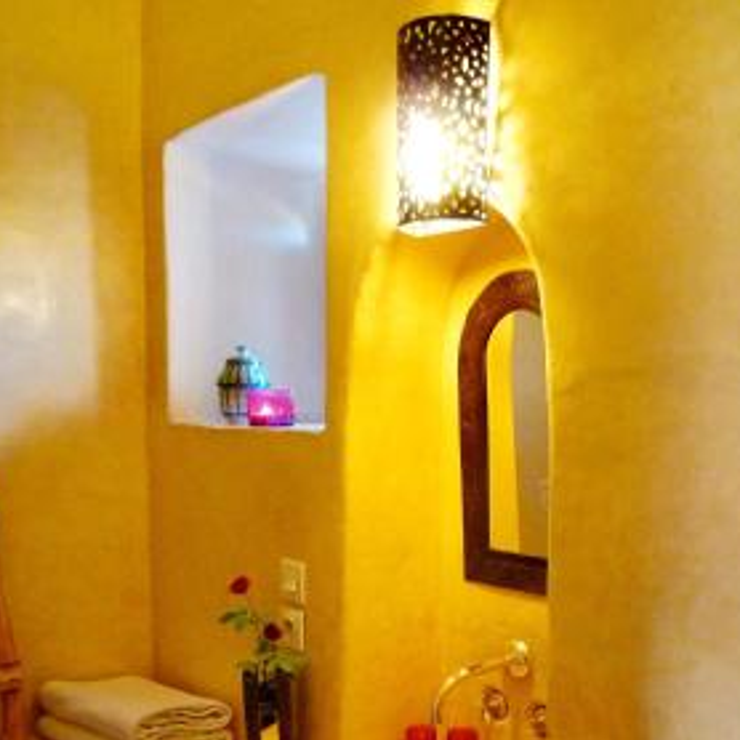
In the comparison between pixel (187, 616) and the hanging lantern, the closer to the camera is the hanging lantern.
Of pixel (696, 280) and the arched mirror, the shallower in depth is pixel (696, 280).
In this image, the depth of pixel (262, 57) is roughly 2.25 meters.
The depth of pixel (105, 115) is 2.56 meters.
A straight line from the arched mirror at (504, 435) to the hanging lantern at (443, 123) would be 0.58 meters long.
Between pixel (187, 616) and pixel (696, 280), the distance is 1.40 meters.
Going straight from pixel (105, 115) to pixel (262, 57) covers 0.48 meters.
